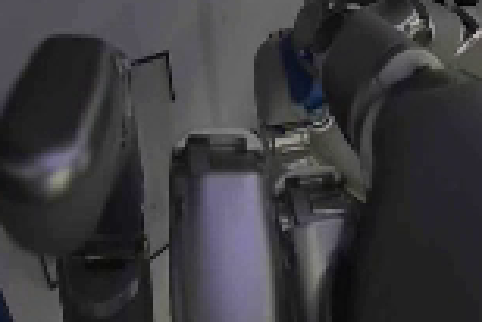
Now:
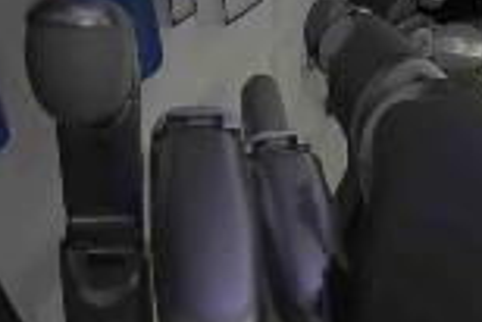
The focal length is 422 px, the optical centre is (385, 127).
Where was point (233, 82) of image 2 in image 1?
hidden
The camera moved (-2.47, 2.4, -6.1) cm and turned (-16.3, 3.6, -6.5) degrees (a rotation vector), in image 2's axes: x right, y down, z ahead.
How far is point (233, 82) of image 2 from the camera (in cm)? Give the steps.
In image 1: hidden, so can't triangulate
Estimated depth ~ 27.3 cm
